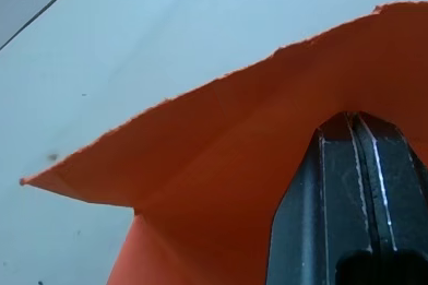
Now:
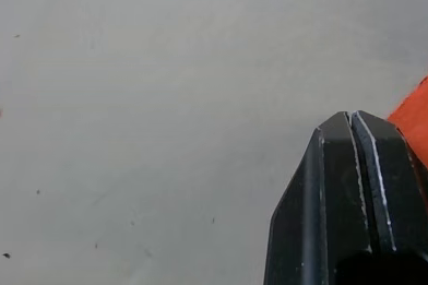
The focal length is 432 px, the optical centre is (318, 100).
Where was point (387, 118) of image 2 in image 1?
hidden
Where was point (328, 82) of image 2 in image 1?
hidden
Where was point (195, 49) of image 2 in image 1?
hidden
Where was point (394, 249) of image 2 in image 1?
on the gripper
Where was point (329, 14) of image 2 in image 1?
hidden
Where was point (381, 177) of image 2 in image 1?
on the gripper
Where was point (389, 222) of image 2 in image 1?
on the gripper
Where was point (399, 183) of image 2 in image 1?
on the gripper
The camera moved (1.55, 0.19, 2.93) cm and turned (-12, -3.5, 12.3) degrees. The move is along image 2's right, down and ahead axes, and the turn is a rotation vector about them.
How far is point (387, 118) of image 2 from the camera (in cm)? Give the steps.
In image 1: hidden, so can't triangulate
Estimated depth ≈ 10.4 cm
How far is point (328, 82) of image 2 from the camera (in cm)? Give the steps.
In image 1: hidden, so can't triangulate
Estimated depth ≈ 11.4 cm
